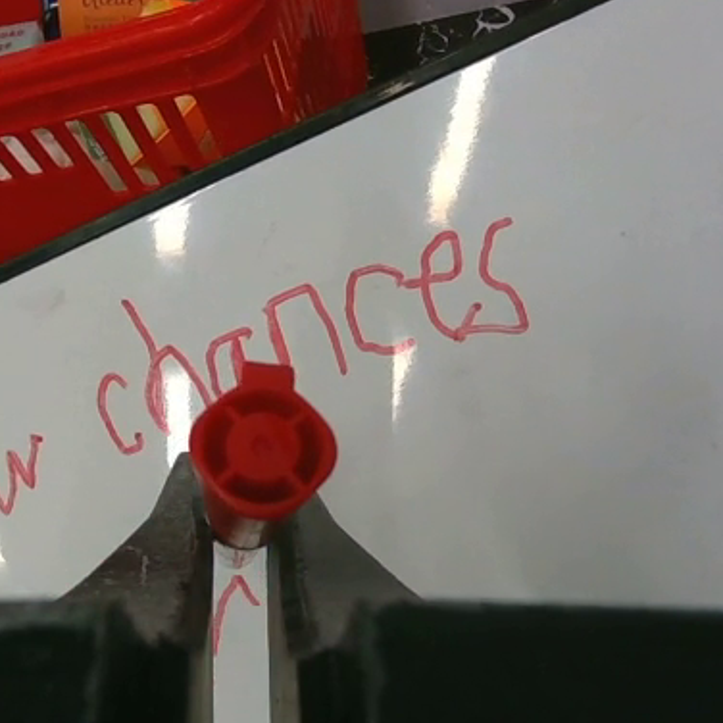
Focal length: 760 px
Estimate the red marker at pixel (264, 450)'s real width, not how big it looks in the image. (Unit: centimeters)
1.4 cm
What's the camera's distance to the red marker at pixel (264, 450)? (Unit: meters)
0.075 m
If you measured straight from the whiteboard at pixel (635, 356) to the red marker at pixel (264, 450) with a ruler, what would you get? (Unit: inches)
7.0 in
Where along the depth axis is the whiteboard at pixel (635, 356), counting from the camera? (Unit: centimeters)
21.7 cm
